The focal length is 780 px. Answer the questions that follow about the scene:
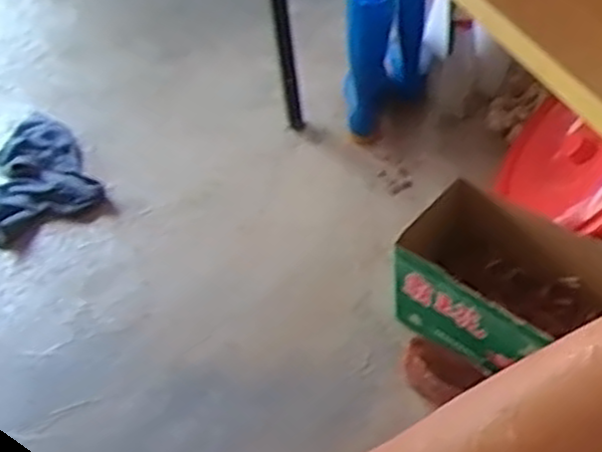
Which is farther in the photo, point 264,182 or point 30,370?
point 264,182

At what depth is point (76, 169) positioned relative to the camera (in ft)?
5.089

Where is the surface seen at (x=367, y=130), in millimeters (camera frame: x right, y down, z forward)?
(125, -179, 1469)

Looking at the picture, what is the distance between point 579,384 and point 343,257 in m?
1.045

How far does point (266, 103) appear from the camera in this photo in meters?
1.624

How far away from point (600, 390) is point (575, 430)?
0.051 ft

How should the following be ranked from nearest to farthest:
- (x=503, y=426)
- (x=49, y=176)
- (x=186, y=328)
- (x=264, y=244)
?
1. (x=503, y=426)
2. (x=186, y=328)
3. (x=264, y=244)
4. (x=49, y=176)

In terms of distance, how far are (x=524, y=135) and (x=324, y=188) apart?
0.373 m

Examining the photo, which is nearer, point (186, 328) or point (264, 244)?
point (186, 328)

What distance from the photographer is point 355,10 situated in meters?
1.278

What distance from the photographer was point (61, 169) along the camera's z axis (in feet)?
5.145

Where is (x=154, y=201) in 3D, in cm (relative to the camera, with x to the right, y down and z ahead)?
(-27.3, -4.6, 147.5)

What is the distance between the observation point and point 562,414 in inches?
10.12

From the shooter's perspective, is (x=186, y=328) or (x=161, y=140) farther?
(x=161, y=140)

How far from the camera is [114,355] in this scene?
3.937 feet

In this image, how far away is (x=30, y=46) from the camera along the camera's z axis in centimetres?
200.3

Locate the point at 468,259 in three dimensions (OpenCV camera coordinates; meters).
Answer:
(0.251, 0.050, 1.169)

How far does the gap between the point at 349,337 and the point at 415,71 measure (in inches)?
20.72

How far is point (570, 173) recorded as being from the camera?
1189 mm

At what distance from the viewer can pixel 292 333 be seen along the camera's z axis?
4.062 ft

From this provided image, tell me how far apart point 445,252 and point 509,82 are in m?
0.474

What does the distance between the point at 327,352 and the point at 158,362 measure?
0.259 metres

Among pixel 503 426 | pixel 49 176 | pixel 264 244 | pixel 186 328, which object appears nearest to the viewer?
pixel 503 426
